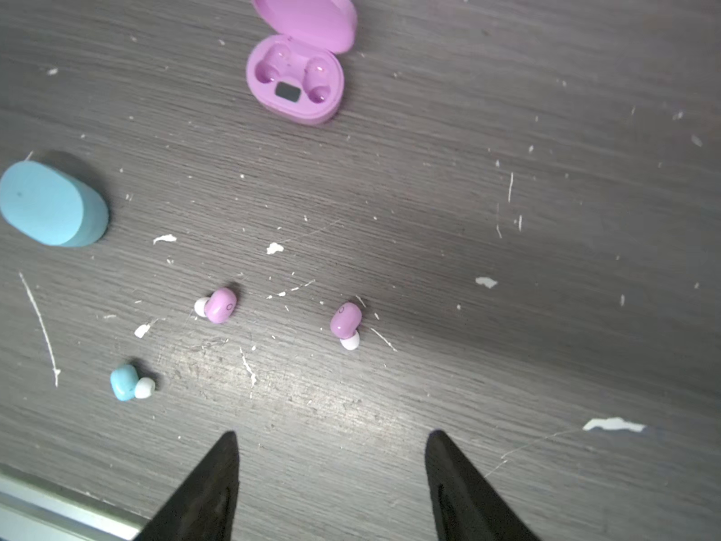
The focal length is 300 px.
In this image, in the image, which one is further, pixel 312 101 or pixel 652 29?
pixel 652 29

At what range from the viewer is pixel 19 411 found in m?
0.195

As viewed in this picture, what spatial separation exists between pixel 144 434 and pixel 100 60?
24.1 cm

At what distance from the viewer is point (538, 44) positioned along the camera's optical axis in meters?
0.196

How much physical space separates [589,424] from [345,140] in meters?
0.226

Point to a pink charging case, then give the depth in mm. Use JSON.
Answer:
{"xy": [297, 79], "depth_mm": 177}

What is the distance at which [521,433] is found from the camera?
19.8 centimetres

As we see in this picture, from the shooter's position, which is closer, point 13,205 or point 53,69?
point 13,205

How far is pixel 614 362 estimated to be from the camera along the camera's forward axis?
19.8 cm

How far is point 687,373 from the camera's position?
0.650ft

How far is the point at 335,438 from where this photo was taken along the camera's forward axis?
0.649 ft

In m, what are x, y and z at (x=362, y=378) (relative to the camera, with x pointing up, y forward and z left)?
(-0.066, 0.197, 0.000)

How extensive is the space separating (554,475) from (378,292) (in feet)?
0.505

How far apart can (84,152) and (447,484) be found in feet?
0.893

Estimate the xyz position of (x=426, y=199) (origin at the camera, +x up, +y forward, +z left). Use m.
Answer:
(0.042, 0.196, -0.041)

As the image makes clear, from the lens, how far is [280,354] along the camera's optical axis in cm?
19.7

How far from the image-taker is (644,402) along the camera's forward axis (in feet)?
0.650
